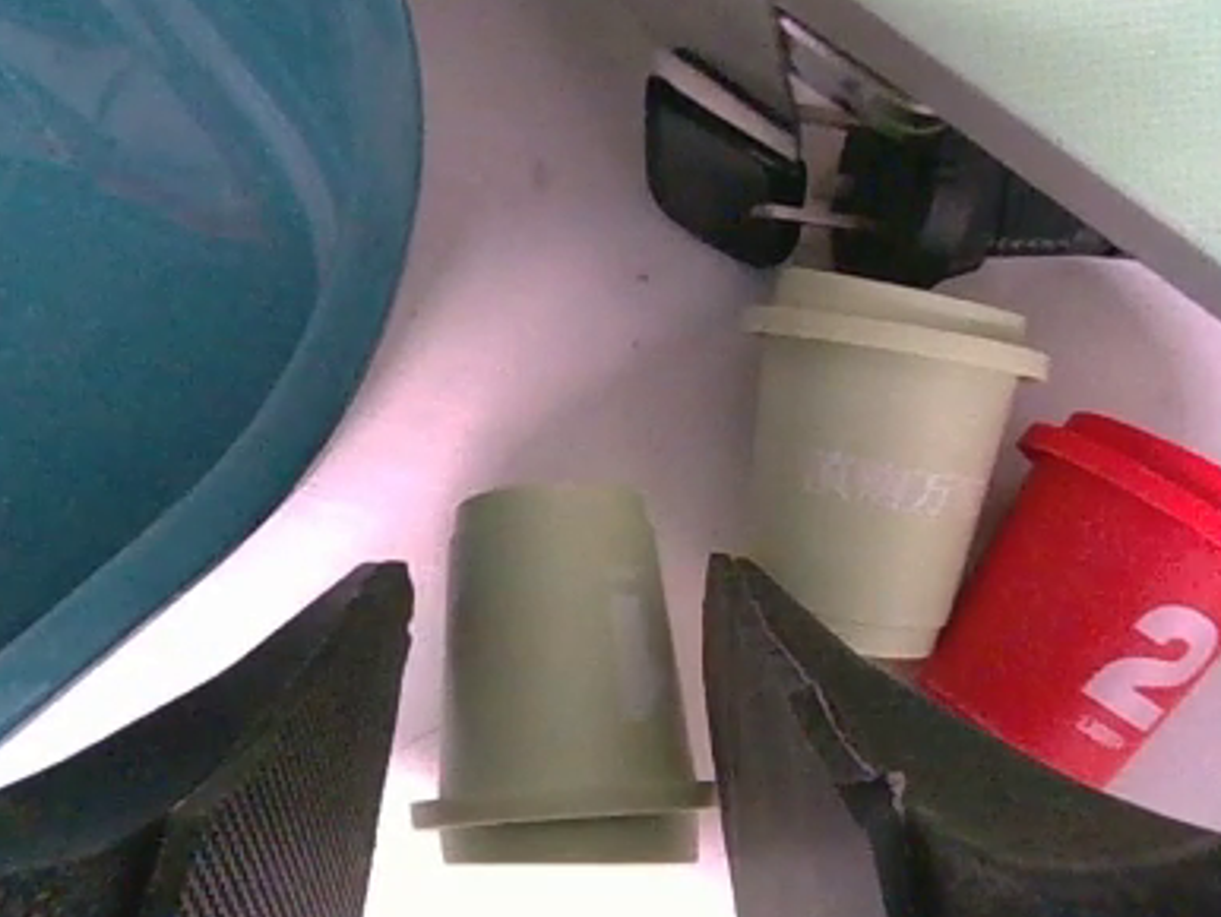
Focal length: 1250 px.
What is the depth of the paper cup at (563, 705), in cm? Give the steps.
Physical size ~ 4.1 cm
Endpoints: (563, 488), (563, 858)
Size in the image = 858 - 488 = 370 px
Distance = focal length * physical size / size in the image = 1250 * 4.1 / 370 = 13.9 cm
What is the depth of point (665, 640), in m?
0.143
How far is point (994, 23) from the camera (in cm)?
11.6
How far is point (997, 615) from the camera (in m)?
0.145
